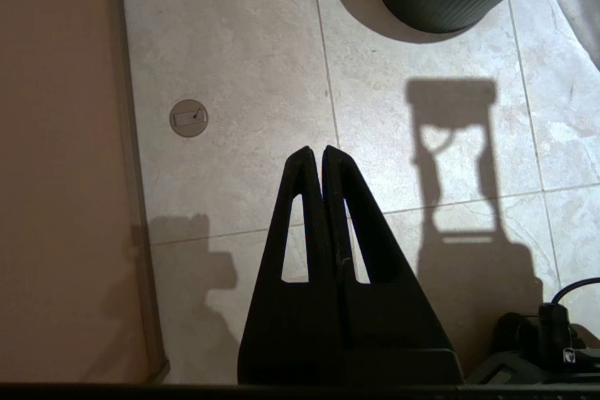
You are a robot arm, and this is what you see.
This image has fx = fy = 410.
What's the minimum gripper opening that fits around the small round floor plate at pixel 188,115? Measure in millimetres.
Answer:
57 millimetres
